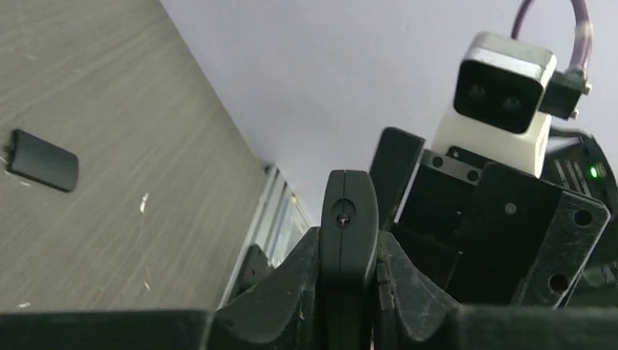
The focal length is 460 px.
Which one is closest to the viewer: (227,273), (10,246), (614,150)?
(10,246)

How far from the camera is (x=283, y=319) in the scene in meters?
0.07

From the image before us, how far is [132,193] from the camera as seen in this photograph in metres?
0.49

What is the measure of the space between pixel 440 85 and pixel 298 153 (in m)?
0.27

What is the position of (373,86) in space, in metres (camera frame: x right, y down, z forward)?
(0.105, -0.143, 0.732)

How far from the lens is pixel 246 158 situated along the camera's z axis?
2.473 ft

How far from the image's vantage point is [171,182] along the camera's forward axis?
21.83 inches

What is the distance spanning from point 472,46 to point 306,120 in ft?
1.85

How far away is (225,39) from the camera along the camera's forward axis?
2.342 feet

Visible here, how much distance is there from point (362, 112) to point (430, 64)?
133 mm

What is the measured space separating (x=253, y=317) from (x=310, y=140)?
0.72 meters

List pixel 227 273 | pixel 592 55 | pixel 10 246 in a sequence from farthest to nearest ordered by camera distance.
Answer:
1. pixel 592 55
2. pixel 227 273
3. pixel 10 246

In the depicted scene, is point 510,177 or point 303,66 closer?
point 510,177

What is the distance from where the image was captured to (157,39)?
633mm

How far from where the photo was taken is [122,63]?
1.797 feet

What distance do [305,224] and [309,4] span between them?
395 mm

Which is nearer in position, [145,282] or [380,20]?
[145,282]

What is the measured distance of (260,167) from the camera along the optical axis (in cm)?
79.5

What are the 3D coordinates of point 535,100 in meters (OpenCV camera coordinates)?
(0.109, -0.036, 0.208)

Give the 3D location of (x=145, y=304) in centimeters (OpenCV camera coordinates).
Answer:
(-15.6, 12.4, 45.3)

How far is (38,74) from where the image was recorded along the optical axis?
434 mm

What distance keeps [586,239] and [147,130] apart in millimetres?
479

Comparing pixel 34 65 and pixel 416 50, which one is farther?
pixel 416 50
